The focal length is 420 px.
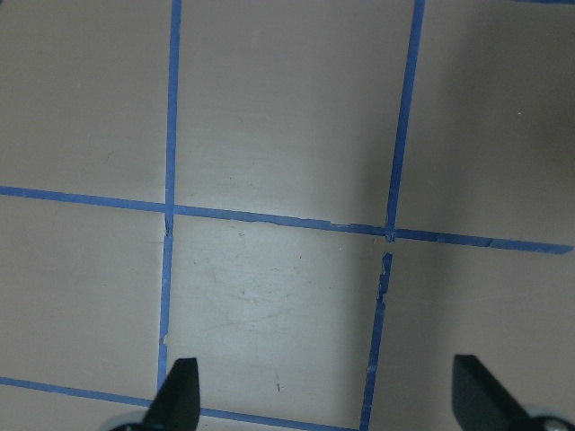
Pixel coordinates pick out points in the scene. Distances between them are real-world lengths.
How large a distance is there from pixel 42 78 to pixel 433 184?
1.383 ft

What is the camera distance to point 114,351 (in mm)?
483

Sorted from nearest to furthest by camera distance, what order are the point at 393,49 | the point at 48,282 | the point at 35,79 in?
the point at 393,49
the point at 35,79
the point at 48,282

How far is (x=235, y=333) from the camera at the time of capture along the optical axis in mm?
466

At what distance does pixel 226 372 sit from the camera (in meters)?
0.47

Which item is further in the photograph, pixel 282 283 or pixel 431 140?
pixel 282 283

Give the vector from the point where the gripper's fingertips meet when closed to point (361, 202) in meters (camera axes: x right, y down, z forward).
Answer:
(0.061, -0.073, 0.270)

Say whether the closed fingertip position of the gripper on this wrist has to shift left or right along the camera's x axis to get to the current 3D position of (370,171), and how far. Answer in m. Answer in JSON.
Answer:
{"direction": "right", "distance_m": 0.070}

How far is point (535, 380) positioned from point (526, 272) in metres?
0.12

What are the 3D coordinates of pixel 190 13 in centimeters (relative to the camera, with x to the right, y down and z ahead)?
(-9.9, -20.3, 41.4)

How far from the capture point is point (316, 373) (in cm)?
46.5

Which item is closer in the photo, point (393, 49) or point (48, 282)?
point (393, 49)

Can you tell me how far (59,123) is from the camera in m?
0.45

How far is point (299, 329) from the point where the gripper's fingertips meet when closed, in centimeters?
30.6

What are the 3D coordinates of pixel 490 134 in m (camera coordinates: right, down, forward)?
(0.197, -0.081, 0.408)

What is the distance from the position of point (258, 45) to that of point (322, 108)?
0.09m

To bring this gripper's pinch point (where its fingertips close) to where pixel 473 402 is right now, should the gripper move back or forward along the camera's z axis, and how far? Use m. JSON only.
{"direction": "back", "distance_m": 0.032}

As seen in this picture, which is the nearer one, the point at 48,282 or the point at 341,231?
the point at 341,231

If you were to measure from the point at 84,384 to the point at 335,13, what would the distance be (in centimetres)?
49.8

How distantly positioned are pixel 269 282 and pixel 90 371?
244mm

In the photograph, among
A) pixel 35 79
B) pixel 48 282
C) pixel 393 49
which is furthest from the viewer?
pixel 48 282

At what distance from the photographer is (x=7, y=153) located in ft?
1.49

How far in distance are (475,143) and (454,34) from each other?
0.346 feet

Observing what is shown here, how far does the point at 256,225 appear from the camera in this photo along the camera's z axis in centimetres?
44.4

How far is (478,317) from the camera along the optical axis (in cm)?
43.9

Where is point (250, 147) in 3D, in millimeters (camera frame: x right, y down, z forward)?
(-41, -72, 431)

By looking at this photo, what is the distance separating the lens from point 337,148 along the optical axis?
42.3cm
